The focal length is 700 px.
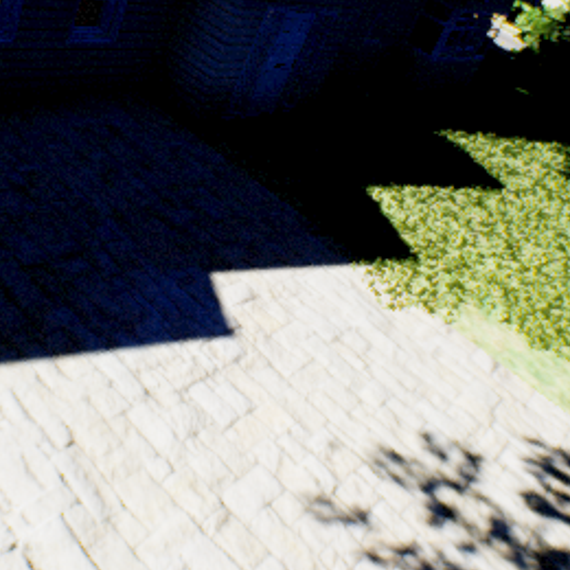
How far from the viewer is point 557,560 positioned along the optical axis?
297 inches

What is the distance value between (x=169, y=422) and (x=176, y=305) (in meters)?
1.68

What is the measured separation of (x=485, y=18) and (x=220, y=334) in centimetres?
2212

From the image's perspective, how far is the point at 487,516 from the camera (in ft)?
24.9

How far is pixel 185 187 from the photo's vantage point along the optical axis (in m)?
10.2

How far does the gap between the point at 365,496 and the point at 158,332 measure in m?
2.55

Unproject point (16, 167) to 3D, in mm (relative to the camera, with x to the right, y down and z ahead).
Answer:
(-3534, -1547, 8727)

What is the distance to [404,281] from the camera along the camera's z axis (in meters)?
10.6

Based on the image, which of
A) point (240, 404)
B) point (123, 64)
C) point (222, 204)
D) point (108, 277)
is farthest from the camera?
point (123, 64)

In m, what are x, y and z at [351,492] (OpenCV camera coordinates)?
(0.56, 1.84, 7.02)

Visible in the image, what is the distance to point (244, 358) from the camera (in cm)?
780

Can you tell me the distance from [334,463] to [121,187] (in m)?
4.64

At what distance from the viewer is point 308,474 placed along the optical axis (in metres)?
6.93

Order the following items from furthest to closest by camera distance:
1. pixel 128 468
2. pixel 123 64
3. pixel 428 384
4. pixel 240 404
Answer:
pixel 123 64 → pixel 428 384 → pixel 240 404 → pixel 128 468

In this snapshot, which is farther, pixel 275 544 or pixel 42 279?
pixel 42 279

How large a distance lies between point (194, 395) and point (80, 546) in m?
1.97

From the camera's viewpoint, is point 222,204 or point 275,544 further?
point 222,204

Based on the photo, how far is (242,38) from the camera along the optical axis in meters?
11.7

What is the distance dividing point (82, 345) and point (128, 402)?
77cm

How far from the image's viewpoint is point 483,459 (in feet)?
27.1

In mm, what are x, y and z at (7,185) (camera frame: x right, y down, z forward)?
(-3487, -1260, 8358)

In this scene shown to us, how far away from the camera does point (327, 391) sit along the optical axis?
7.99 m

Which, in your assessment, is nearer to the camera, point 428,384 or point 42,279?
point 42,279
